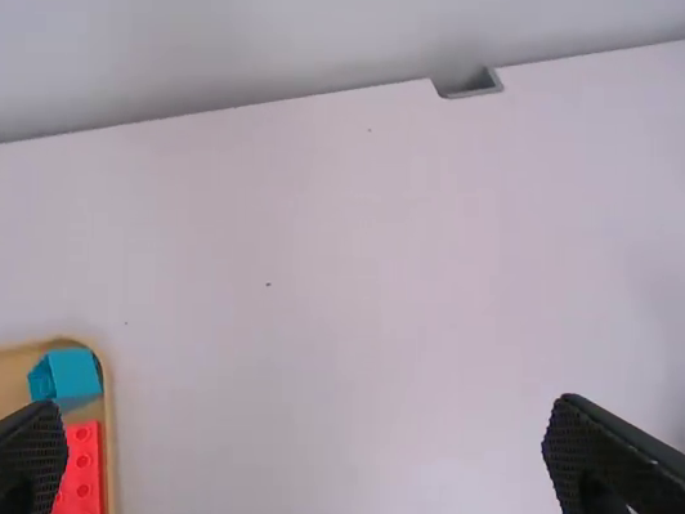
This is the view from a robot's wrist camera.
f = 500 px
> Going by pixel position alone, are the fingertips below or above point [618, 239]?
Below
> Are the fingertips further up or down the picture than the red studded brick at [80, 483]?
Up
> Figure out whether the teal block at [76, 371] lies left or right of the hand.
Left
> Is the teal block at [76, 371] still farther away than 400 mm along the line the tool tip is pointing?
No
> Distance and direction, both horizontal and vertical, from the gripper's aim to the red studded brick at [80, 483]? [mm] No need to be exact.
Left by 133 mm, down by 184 mm
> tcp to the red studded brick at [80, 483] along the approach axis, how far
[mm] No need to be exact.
131 mm
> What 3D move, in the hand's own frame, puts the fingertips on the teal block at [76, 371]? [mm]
Left by 145 mm, down by 140 mm, forward by 179 mm
